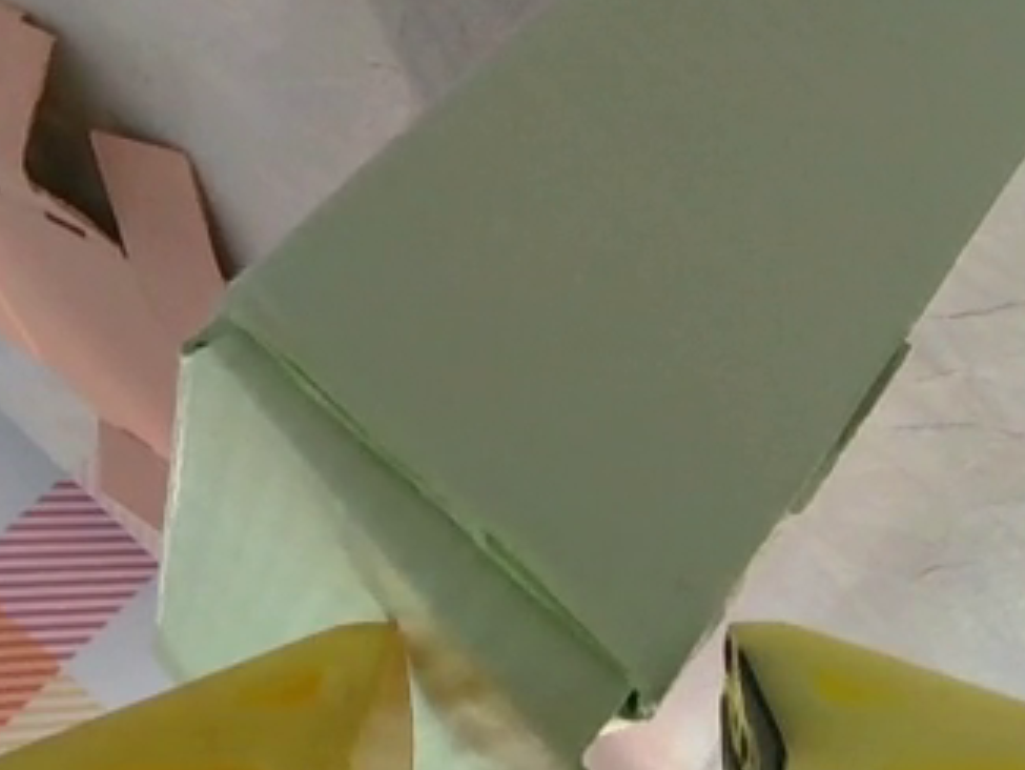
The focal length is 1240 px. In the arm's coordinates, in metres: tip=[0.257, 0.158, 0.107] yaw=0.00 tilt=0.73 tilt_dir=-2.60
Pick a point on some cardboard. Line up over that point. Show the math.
Cardboard: pixel (600, 317)
Going straight down, the gripper lands at: (566, 686)
Offset right in the picture ≈ -0.010 m, after correcting for the viewing angle (in raw pixels, the point is right of the landing spot)
Offset up in the picture ≈ 0.020 m
Picture right, in the arm's axes = (cos(yaw), sin(yaw)) = (cos(0.00), sin(0.00)) = (1.000, 0.000)
Picture up, in the arm's axes = (-sin(yaw), cos(yaw)) = (0.000, 1.000)
Move = offset right · picture right + offset up · picture up = -0.010 · (1.000, 0.000) + 0.020 · (0.000, 1.000) = (-0.010, 0.020) m
New position = tip + move = (0.257, 0.158) + (-0.010, 0.020) = (0.247, 0.178) m
Length of the move = √((-0.010)² + 0.020²) = 0.022 m
Lined up before the move (within 0.02 m)? 0.022 ≥ 0.02, so no
